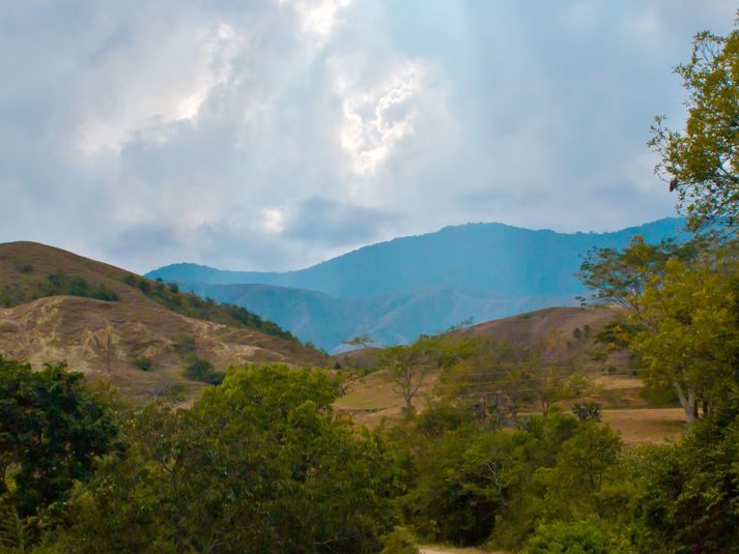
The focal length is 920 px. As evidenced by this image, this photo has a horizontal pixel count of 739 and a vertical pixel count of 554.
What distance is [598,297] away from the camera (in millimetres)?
48043

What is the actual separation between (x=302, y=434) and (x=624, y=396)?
5729cm

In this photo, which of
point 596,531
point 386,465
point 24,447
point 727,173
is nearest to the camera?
point 727,173

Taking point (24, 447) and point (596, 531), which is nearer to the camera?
point (596, 531)

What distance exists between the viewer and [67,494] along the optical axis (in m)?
27.3

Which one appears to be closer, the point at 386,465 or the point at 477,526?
the point at 386,465

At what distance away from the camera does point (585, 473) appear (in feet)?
109

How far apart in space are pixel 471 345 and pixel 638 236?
4020 centimetres

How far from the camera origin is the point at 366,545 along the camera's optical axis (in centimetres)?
2850

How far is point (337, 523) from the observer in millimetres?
27625

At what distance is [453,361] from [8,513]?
171 ft

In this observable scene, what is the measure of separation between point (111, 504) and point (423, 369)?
60938 millimetres

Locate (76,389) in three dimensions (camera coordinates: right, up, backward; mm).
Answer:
(-9543, -3677, -29693)

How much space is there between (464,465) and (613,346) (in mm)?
30273

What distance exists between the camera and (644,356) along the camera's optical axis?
18778mm

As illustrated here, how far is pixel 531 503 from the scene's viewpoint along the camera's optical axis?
3778cm

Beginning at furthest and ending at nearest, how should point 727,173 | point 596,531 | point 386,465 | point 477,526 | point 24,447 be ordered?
1. point 477,526
2. point 386,465
3. point 24,447
4. point 596,531
5. point 727,173

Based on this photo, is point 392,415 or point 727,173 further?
point 392,415

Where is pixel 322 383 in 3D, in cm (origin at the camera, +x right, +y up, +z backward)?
(-193, -436, -3758)

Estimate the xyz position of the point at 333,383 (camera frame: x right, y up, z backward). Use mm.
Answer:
(-1553, -4486, -38718)

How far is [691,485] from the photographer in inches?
518

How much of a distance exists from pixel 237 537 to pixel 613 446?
57.9 feet

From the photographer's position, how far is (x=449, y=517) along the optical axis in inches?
1745
